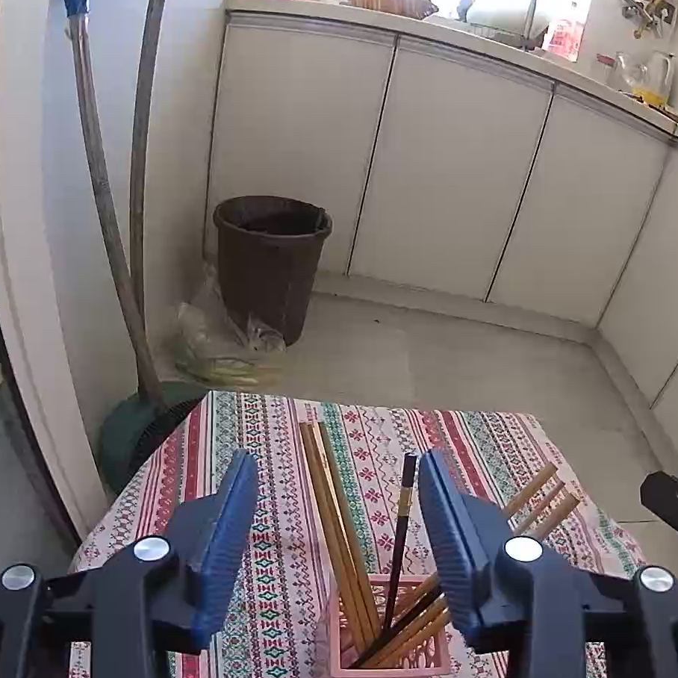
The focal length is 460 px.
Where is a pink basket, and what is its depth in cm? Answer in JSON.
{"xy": [425, 661], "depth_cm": 25.6}
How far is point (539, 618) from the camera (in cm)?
6.0
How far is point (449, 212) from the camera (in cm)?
111.6
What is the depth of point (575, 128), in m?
0.95
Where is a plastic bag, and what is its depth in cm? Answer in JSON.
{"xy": [219, 355], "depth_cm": 97.3}
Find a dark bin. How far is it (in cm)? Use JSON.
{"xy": [268, 237], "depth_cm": 86.7}
